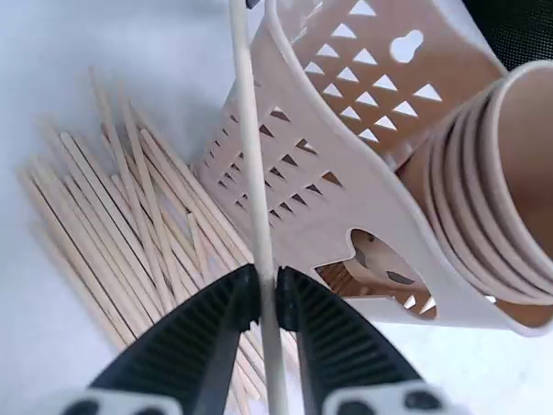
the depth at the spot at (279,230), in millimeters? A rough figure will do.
That's 223 mm.
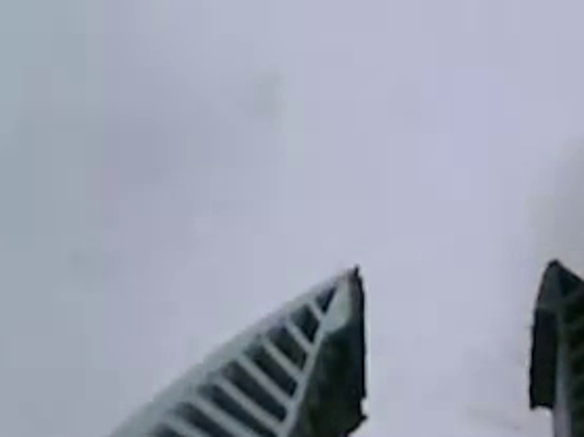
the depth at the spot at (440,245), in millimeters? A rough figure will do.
That's 291 mm.
